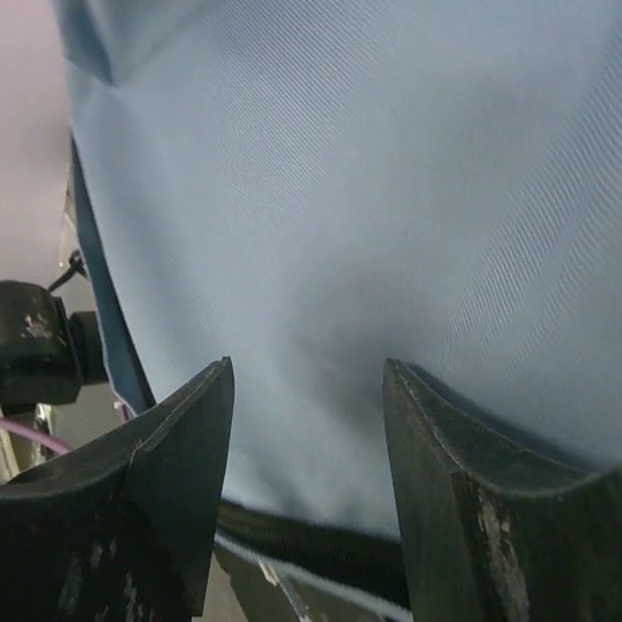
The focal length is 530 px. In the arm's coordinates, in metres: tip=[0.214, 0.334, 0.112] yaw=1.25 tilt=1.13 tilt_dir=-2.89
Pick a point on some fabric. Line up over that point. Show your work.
Fabric: at (430, 180)
Where the gripper would land: (336, 369)
Offset right in the image ≈ 0.037 m
Offset up in the image ≈ 0.049 m
Image right, in the arm's axes = (cos(yaw), sin(yaw)) = (cos(1.25), sin(1.25)) = (0.315, 0.949)
Image up, in the arm's axes = (-sin(yaw), cos(yaw)) = (-0.949, 0.315)
Move = offset right × image right + offset up × image up = 0.037 × (0.315, 0.949) + 0.049 × (-0.949, 0.315) = (-0.035, 0.051) m
Goal = tip + move = (0.214, 0.334) + (-0.035, 0.051) = (0.179, 0.385) m
Distance to move = √((-0.035)² + 0.051²) = 0.062 m
Lined up before moving (within 0.02 m)? 0.062 ≥ 0.02, so no
